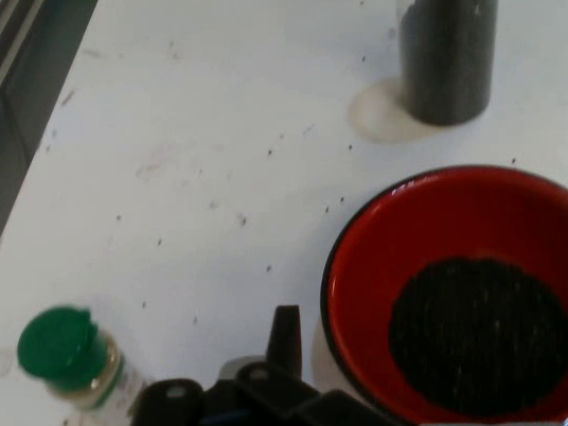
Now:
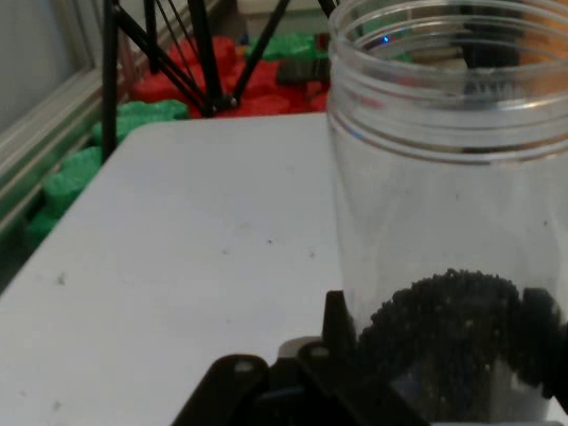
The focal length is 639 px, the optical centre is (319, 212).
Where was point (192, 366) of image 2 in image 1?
[257, 15]
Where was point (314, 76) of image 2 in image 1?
out of view
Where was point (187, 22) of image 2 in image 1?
out of view
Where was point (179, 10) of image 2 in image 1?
out of view
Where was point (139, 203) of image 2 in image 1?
out of view
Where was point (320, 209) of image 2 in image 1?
out of view
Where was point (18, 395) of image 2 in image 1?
[144, 41]
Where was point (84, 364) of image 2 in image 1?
[182, 19]
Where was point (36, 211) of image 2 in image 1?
out of view
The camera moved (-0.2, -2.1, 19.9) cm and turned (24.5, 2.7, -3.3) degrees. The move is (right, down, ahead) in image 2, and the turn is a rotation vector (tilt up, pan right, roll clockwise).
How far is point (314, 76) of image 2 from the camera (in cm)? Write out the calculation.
In image 1: out of view, so can't triangulate
Depth ≈ 95.8 cm
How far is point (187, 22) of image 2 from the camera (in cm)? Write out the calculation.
In image 1: out of view, so can't triangulate
Depth ≈ 130.7 cm
